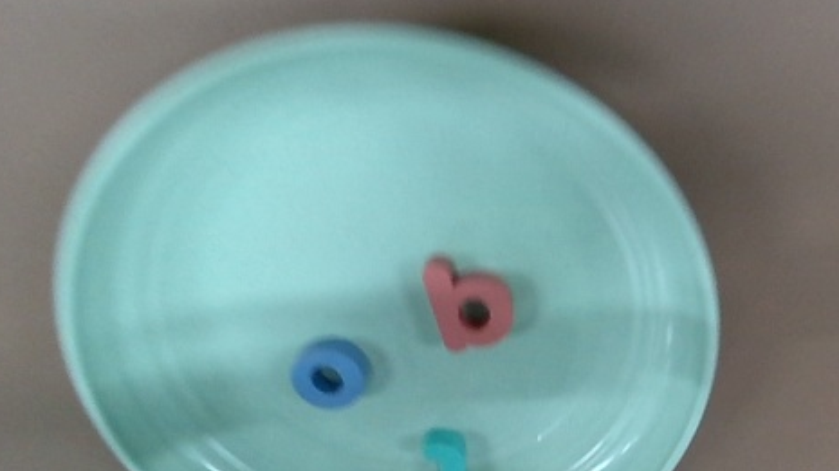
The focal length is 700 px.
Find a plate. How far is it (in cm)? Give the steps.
Position in the image: (276, 192)
Edge pixels: (72, 189), (698, 423)
Apparent size = sqrt((698 - 72)^2 + (423 - 189)^2) = 668 px
Physical size: about 19.5 cm
Distance = focal length * physical size / apparent size = 700 * 19.5 / 668 = 20.4 cm
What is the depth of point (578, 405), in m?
0.238
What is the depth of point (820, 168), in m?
0.214
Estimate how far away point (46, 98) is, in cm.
20.3
